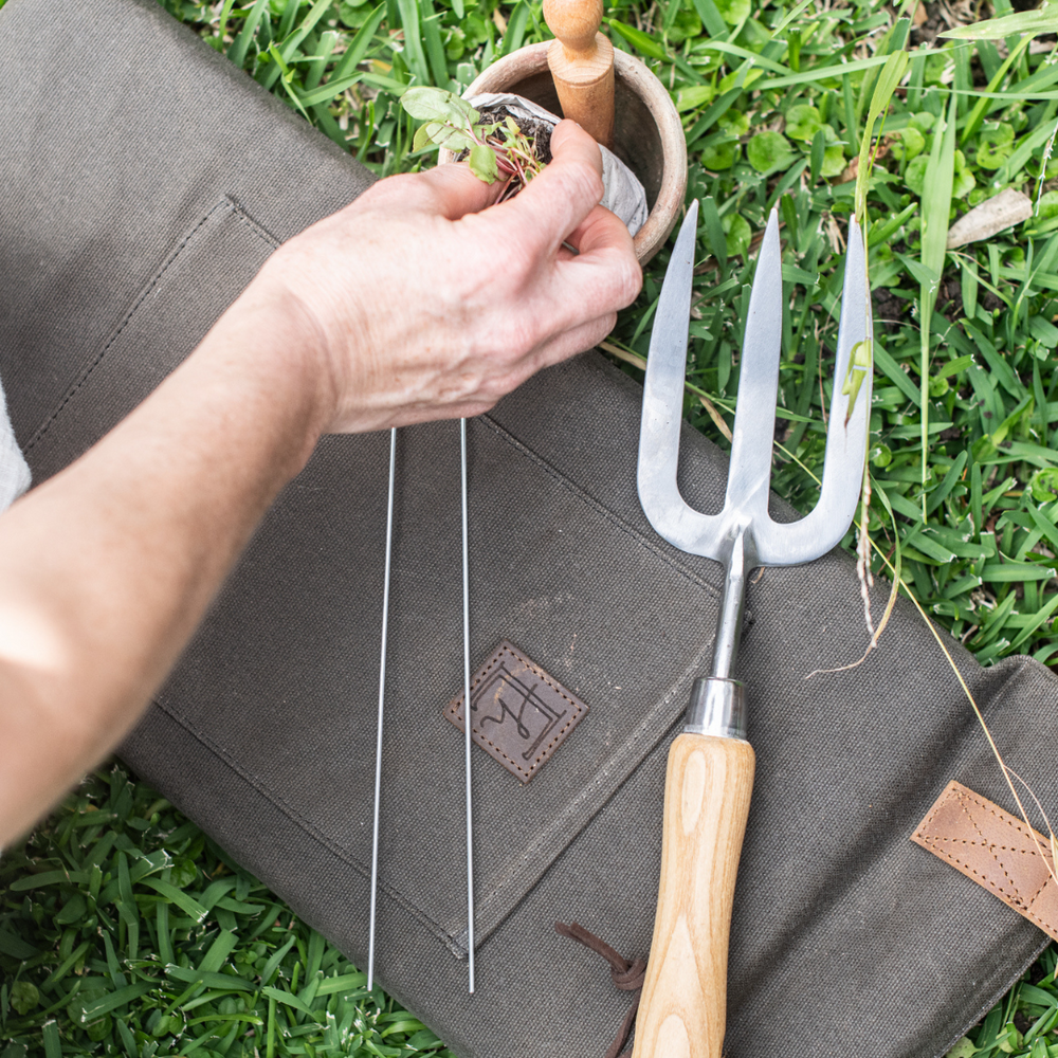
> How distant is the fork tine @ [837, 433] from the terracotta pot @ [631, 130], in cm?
Roughly 14.6 centimeters
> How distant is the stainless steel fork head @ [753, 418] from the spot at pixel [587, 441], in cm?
Roughly 6.1 centimeters
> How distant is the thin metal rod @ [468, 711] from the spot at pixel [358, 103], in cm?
Roughly 27.9 centimeters
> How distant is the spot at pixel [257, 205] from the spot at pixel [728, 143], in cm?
Roughly 20.0 centimeters
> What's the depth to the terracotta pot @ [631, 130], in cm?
Roughly 54.1 centimeters
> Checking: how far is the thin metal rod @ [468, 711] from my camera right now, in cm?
Roughly 49.7 centimeters
